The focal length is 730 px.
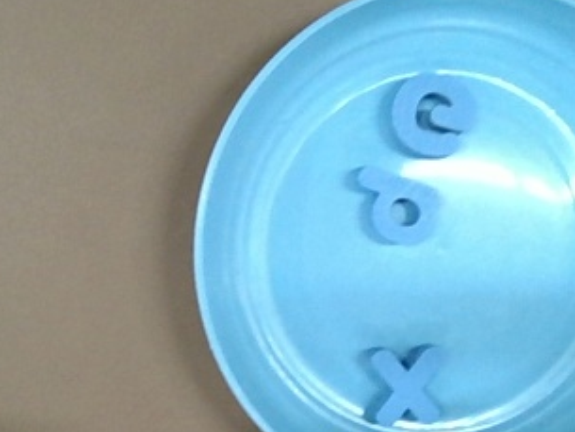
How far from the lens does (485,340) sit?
0.304m

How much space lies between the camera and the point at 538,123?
30.5 centimetres

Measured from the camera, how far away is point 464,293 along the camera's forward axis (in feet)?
0.992

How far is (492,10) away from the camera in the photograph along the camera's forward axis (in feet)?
0.947

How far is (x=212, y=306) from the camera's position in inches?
10.44

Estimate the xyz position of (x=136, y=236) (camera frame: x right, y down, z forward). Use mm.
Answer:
(-60, 8, 285)

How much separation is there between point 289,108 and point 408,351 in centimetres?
10.8

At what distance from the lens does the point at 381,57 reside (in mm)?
291

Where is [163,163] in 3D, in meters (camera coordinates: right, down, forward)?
(-0.049, -0.020, 0.287)

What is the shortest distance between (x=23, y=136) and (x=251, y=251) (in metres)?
0.099

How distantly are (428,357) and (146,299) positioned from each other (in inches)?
4.51

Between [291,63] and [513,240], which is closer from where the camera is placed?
[291,63]

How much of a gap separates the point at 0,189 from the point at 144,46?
7.9 centimetres

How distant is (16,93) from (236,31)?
89 mm

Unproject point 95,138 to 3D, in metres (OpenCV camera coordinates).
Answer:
(-0.075, -0.030, 0.282)

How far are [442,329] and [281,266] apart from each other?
0.071 metres

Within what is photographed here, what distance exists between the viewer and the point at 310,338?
29.0 centimetres

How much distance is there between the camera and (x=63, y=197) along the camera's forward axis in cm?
28.1

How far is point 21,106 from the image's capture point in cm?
27.8

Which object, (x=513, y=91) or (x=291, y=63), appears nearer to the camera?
(x=291, y=63)

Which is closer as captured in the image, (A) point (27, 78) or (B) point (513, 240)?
(A) point (27, 78)
